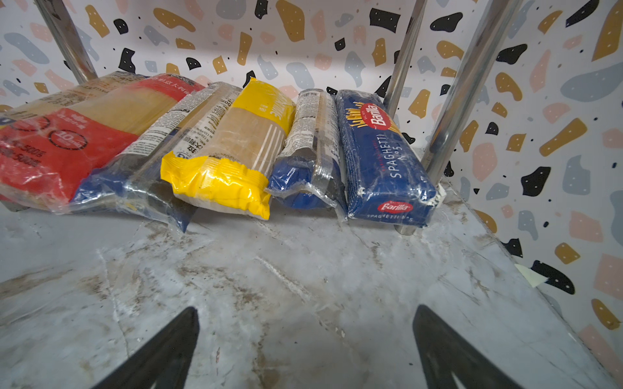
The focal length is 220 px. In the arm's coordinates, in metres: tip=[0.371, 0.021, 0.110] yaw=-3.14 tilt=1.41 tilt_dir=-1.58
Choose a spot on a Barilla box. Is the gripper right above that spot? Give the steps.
Barilla box: at (392, 192)
Spot straight below the gripper: below the image
Gap right in the image ≈ 0.068 m
Gap up in the image ≈ 0.089 m
Image right, in the arm's axes = (cos(yaw), sin(yaw)) = (cos(-3.14), sin(-3.14)) = (-1.000, -0.002)
Image up, in the arm's axes = (-sin(yaw), cos(yaw)) = (0.002, -1.000)
Move = gap right × image right + gap up × image up = 0.068 × (-1.000, -0.002) + 0.089 × (0.002, -1.000) = (-0.068, -0.089) m
Target = tip + move = (0.371, 0.021) + (-0.068, -0.089) = (0.303, -0.068) m
Distance to move = √((-0.068)² + (-0.089)²) = 0.112 m
Lined up (within 0.02 m)? 0.112 ≥ 0.02, so no
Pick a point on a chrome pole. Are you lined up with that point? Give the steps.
Chrome pole: at (68, 35)
Spot straight below the gripper: below the image
Gap right in the image ≈ -0.319 m
Gap up in the image ≈ 0.307 m
Image right, in the arm's axes = (cos(yaw), sin(yaw)) = (cos(-3.14), sin(-3.14)) = (-1.000, -0.002)
Image up, in the arm's axes = (-sin(yaw), cos(yaw)) = (0.002, -1.000)
Move = gap right × image right + gap up × image up = -0.319 × (-1.000, -0.002) + 0.307 × (0.002, -1.000) = (0.320, -0.306) m
Target = tip + move = (0.371, 0.021) + (0.320, -0.306) = (0.691, -0.285) m
Distance to move = √(0.320² + (-0.306)²) = 0.443 m
Lined up (within 0.02 m)? 0.443 ≥ 0.02, so no
